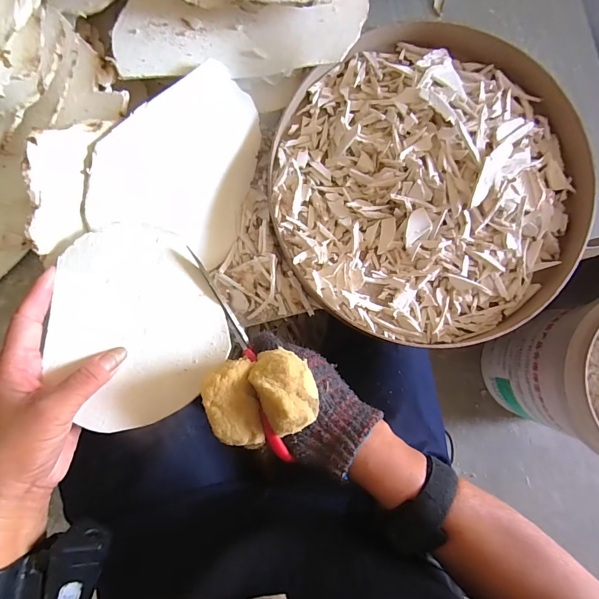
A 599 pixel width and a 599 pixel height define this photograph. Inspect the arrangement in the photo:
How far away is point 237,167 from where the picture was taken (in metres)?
0.363

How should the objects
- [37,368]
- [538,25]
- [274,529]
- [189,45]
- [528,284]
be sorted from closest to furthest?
[37,368] → [274,529] → [189,45] → [528,284] → [538,25]

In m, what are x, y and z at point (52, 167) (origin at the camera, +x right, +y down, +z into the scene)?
(-0.187, -0.100, 0.285)

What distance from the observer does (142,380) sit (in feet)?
0.917

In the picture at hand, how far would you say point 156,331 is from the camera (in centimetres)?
28.9

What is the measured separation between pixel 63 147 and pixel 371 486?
1.131ft

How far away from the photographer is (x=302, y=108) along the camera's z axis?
382mm

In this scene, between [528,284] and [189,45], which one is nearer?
[189,45]

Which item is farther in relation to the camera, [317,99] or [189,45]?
[317,99]

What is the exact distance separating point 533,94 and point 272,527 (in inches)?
18.76

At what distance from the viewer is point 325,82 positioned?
37.9 centimetres

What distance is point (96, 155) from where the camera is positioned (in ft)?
0.986

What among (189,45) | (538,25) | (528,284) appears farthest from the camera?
(538,25)

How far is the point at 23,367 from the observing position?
0.255 meters

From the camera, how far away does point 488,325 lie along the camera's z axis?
0.371 m

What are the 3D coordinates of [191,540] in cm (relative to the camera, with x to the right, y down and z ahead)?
(-8.5, 19.1, 28.6)

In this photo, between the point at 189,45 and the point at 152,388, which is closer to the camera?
the point at 152,388

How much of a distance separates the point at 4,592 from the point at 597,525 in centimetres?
115.9

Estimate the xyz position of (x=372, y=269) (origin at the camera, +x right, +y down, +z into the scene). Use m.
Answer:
(0.074, -0.030, 0.377)

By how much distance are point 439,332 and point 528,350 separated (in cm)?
49.5

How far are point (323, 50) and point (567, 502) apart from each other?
1091 mm

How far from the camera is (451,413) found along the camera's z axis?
2.954ft

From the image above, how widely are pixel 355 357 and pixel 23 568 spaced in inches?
13.03
